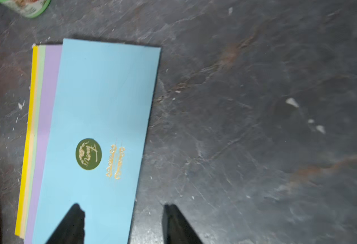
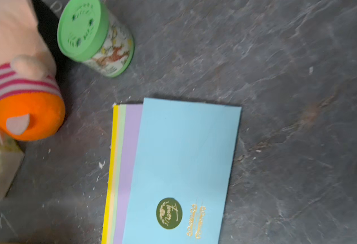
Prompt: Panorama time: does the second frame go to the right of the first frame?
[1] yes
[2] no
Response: 2

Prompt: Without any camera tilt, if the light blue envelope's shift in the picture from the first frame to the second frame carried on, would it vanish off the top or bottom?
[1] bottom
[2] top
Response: 1

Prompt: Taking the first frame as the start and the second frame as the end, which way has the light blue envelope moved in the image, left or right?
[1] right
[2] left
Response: 1

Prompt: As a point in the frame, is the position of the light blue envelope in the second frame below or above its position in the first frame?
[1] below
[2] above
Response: 1

